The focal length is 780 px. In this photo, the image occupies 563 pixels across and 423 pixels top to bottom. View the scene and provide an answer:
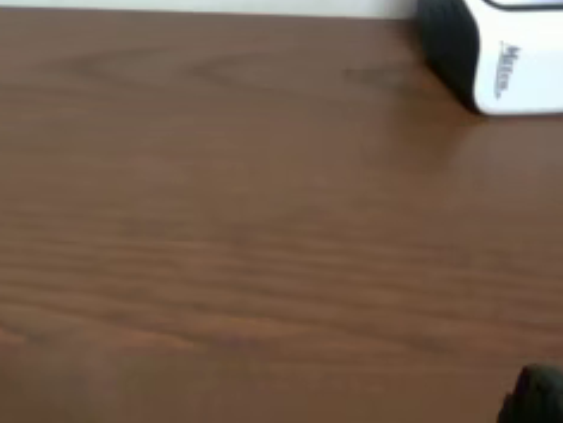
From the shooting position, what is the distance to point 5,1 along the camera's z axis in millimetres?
571

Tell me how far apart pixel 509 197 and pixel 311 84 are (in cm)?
14.8

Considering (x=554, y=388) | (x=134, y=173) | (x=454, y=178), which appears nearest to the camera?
(x=554, y=388)

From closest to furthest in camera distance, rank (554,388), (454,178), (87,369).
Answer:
1. (554,388)
2. (87,369)
3. (454,178)

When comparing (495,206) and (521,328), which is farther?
(495,206)

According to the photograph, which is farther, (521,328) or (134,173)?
(134,173)

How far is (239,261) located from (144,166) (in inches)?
3.48

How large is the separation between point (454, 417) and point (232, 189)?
0.160 meters

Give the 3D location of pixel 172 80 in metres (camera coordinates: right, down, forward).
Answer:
(-0.073, -0.087, 0.509)

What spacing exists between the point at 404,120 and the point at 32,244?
0.253 meters

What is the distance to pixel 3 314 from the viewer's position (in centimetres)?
32.5

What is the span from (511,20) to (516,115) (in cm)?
6.5

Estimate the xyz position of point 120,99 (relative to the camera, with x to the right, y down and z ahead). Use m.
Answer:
(-0.102, -0.071, 0.480)

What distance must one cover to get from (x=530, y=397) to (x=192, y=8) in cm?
54.4

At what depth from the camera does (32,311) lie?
32.9cm

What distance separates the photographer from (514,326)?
372 millimetres

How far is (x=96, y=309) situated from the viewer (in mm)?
337

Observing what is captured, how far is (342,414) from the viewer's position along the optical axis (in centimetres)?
31.7

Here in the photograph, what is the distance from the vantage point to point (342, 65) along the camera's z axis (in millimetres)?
555

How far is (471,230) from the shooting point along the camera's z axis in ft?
1.393

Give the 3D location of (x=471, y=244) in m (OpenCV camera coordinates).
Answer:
(0.091, 0.015, 0.415)

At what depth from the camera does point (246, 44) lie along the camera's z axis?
566 millimetres
